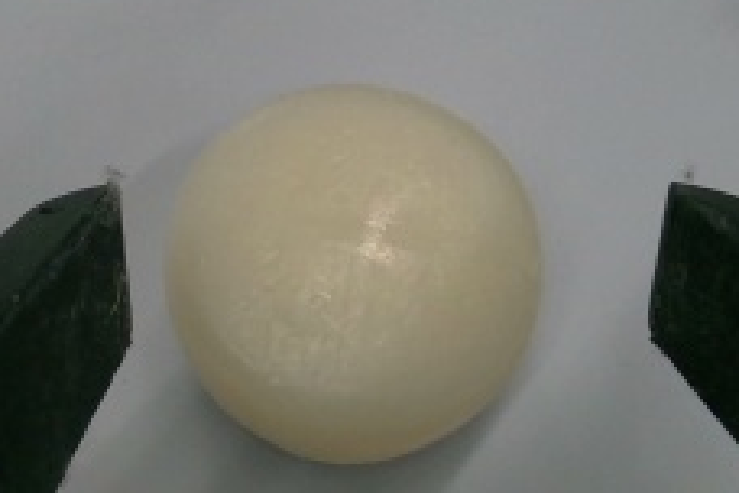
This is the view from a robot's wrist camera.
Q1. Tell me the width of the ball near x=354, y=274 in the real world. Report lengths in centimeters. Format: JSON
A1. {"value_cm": 6.4}

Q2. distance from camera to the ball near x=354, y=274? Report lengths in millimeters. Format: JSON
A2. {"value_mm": 112}

